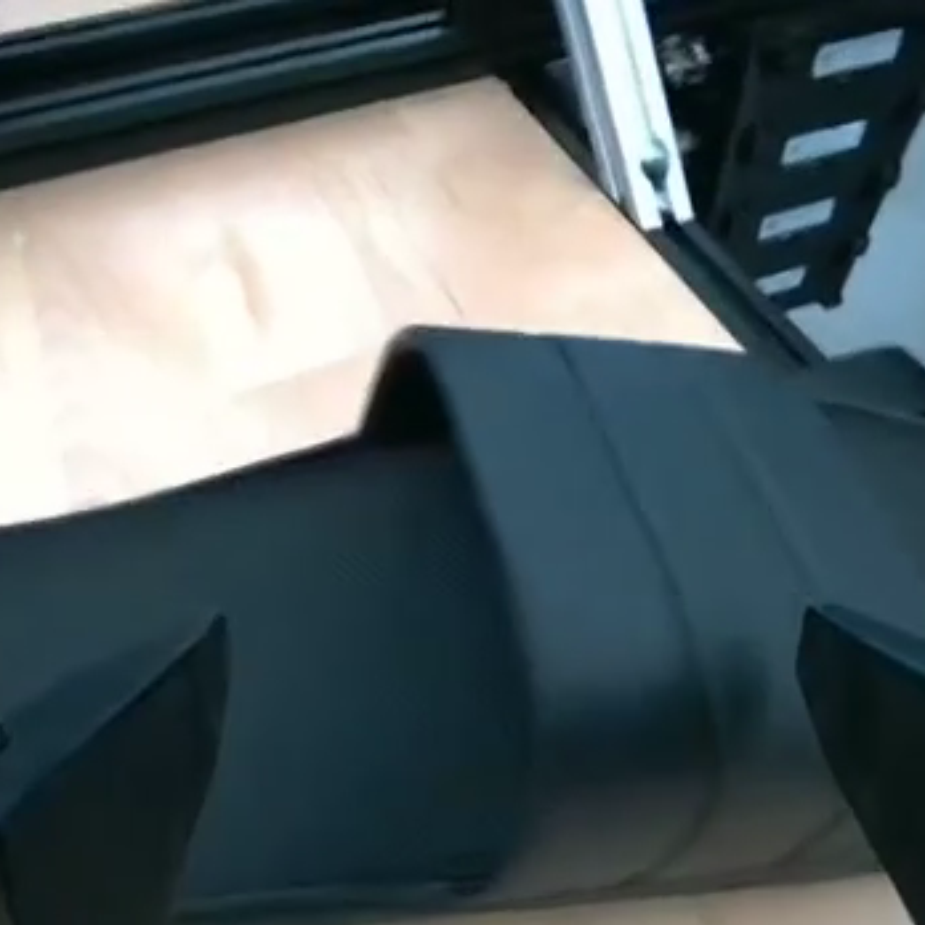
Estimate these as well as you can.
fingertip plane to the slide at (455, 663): 22 mm.
